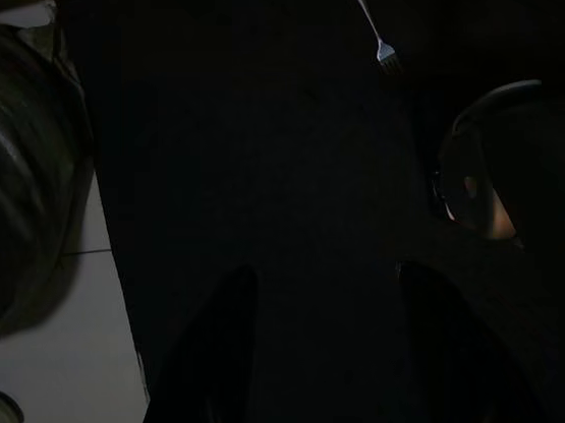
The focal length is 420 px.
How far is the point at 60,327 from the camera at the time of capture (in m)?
0.820

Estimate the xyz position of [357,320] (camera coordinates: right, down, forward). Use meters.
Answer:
(0.124, 0.180, 0.687)

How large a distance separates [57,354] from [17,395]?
0.154 m

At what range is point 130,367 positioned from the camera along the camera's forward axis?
0.806 meters

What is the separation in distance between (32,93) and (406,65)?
1.742ft

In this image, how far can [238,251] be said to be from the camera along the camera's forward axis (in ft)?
2.292

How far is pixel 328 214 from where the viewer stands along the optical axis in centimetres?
65.4

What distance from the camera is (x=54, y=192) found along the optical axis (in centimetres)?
63.6

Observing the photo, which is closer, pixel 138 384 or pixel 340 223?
pixel 340 223

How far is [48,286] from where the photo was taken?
2.625 feet

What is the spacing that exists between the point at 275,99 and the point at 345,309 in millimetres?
356

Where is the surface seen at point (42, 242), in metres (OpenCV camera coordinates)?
(-0.364, 0.047, 0.648)

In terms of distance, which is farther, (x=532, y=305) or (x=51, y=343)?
(x=51, y=343)

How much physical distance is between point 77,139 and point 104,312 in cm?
32.8

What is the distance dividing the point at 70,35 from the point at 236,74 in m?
0.277

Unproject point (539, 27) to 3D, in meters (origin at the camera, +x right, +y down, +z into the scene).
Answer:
(0.342, -0.246, 0.535)

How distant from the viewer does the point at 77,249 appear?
0.766 m

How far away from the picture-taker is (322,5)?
1.903 feet

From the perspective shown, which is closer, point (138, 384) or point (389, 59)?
point (389, 59)

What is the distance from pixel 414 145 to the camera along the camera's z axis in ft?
1.990

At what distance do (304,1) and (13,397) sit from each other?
955 mm
